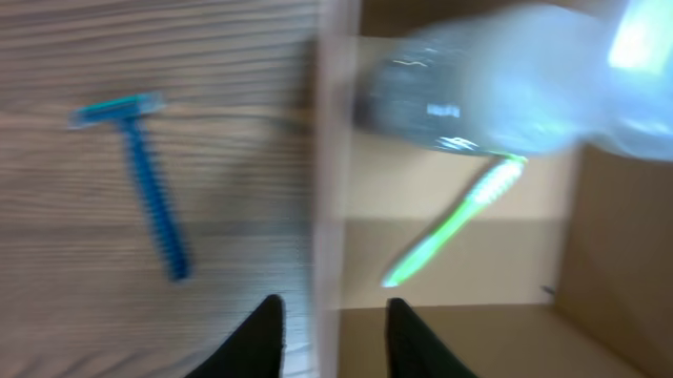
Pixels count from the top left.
Which side edge of the image is the blue razor located at (122, 110) not nearer to than the toothbrush located at (498, 179), right or left?
A. left B. right
B.
If the gripper needs to reach the toothbrush located at (498, 179), does it go left or right from the camera's viewpoint?
A. left B. right
B.
